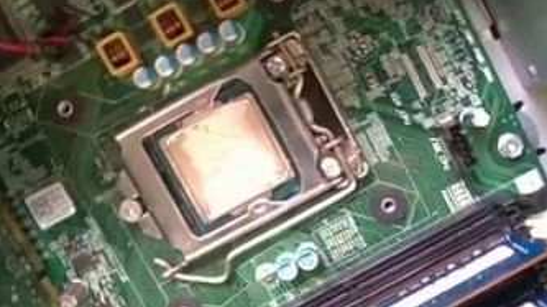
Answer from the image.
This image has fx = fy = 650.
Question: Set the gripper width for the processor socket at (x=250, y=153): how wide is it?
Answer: roughly 67 mm

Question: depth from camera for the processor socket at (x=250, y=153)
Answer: roughly 201 mm

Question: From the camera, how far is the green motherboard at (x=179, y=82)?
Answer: roughly 200 mm

